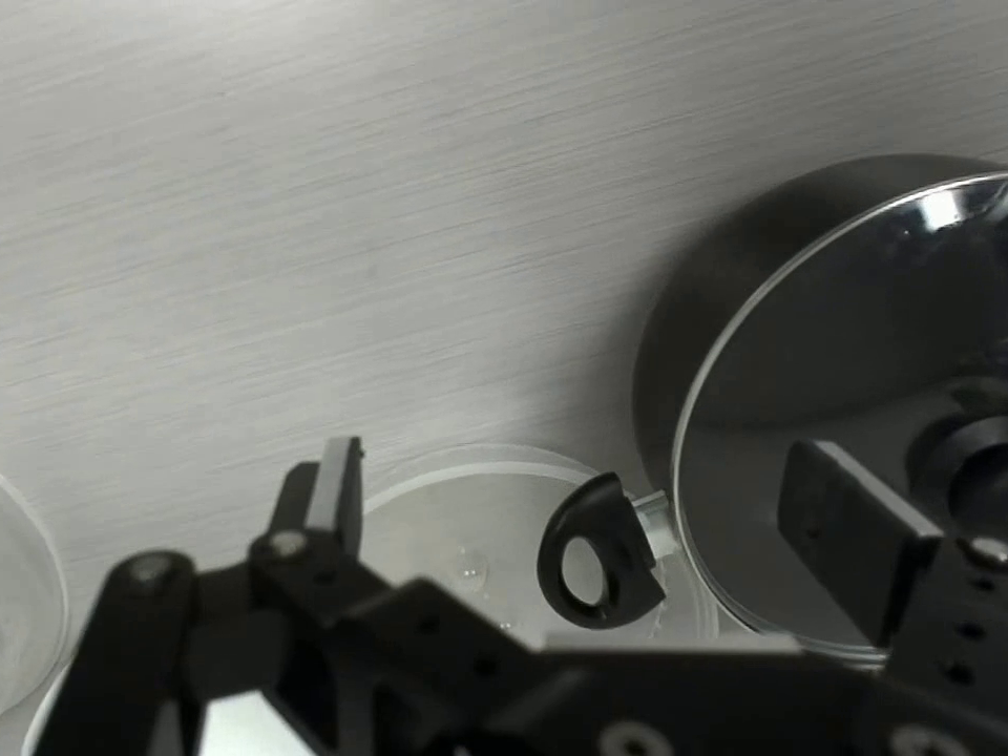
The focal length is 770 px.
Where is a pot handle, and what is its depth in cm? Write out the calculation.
Location: (593, 518)
Edges: (538, 582), (645, 535)
Size in the image = √((645 - 538)² + (582 - 535)²) = 117 px
Real size ≈ 5.7 cm
Depth = focal length · real size / size in the image = 770 · 5.7 / 117 = 37.5 cm
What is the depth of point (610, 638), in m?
0.481
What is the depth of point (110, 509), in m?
0.485
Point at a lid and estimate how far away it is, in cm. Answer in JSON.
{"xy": [915, 334], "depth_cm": 33.0}
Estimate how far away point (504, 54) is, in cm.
38.1
